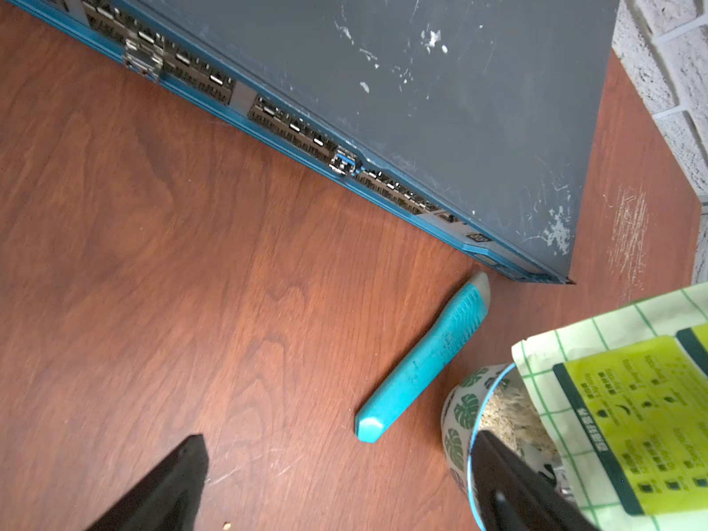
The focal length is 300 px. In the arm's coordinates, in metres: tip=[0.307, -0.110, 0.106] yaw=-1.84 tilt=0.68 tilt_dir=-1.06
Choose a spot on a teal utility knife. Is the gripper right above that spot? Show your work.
Teal utility knife: pixel (411, 377)
Going straight down, the gripper lands at: (264, 364)
Gap right in the picture: about 0.101 m
Gap up in the picture: about -0.021 m
Picture right, in the arm's axes = (cos(yaw), sin(yaw)) = (cos(-1.84), sin(-1.84)) = (-0.266, -0.964)
Picture up, in the arm's axes = (-sin(yaw), cos(yaw)) = (0.964, -0.266)
Move = gap right * picture right + gap up * picture up = 0.101 * (-0.266, -0.964) + (-0.021) * (0.964, -0.266) = (-0.047, -0.092) m
Target = tip + move = (0.307, -0.110) + (-0.047, -0.092) = (0.260, -0.202) m
Distance to move = sqrt((-0.047)^2 + (-0.092)^2) = 0.103 m
Lined up (within 0.02 m)? 0.103 >= 0.02, so no
